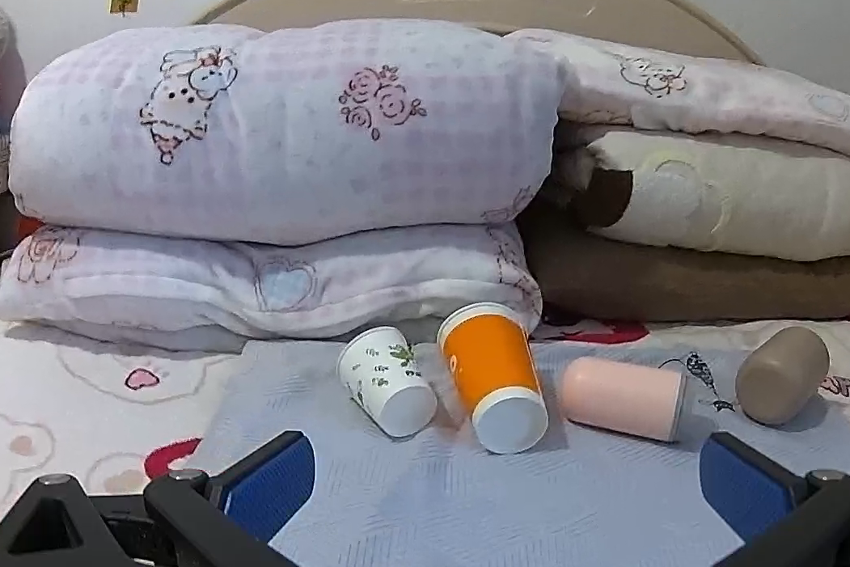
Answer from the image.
> Give me a length estimate for the small white floral paper cup at [387, 384]. [centimetres] Reply in plain English.
Looks like 10.0 centimeters.
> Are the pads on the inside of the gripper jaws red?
No, the pads on the gripper jaws are blue.
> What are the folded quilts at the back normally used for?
Keeping warm in bed
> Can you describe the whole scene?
Four cup-like objects lie on their sides in a row on a pale blue-grey cloth spread over a bed. Behind them are stacks of folded bedding, some with pink cartoon and flower patterns. The two jaws of a black gripper reach in from the bottom corners.
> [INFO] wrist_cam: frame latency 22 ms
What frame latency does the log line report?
The log line reports a frame latency of 22 ms.
